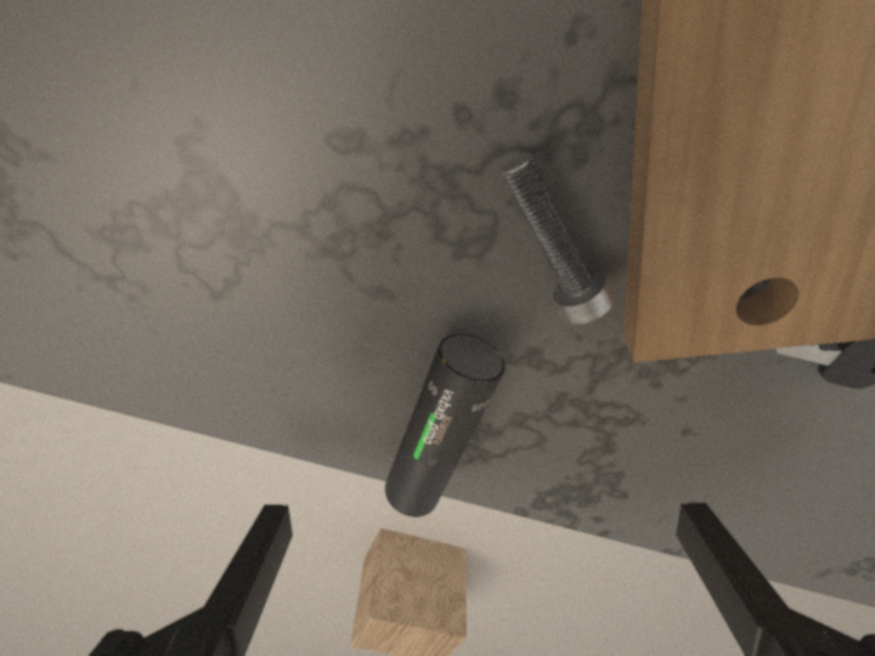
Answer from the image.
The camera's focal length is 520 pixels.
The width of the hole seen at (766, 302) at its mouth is 1.5 cm.
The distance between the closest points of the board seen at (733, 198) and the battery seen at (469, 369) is 3.7 cm.
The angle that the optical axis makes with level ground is 53 degrees.
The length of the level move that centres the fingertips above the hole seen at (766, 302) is 9.1 cm.
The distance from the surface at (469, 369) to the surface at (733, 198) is 7.8 cm.
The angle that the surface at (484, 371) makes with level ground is 90 degrees.
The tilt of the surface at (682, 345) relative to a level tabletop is 0 degrees.
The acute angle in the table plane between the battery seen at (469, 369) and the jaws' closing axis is 72 degrees.
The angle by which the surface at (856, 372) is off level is 0 degrees.
